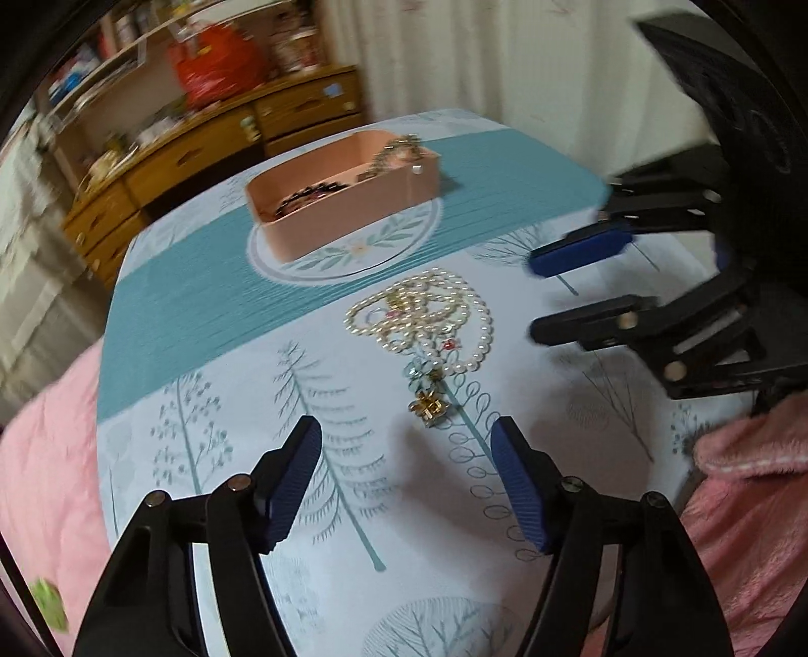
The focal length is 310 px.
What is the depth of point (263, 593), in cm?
4.1
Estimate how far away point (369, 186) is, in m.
0.244
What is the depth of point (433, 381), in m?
0.190
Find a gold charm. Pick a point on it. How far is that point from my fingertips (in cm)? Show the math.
Where the fingertips would meet: pixel (401, 424), depth ≈ 13.1 cm
Gold charm: pixel (427, 405), depth ≈ 17.0 cm
Ahead = object depth − fingertip depth = 17.0 − 13.1 = 3.9 cm
Right of the fingertips ≈ 1.5 cm
Down from the fingertips ≈ 0.0 cm
Distance = √(ahead² + right² + down²) = √(3.9² + 1.5² + 0.0²) = 4.2 cm
